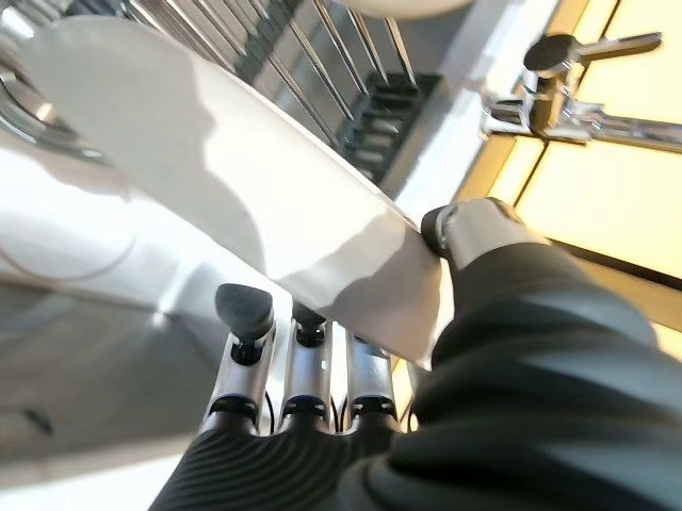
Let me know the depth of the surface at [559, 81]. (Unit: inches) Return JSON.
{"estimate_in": 10.3}
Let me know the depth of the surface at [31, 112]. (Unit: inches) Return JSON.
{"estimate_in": 10.4}
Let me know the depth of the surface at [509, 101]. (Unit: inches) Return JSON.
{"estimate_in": 12.5}
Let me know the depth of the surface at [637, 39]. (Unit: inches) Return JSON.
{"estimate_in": 8.8}
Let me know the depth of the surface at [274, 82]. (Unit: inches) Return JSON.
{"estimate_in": 10.3}
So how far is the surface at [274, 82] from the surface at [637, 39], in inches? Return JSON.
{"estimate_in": 10.3}
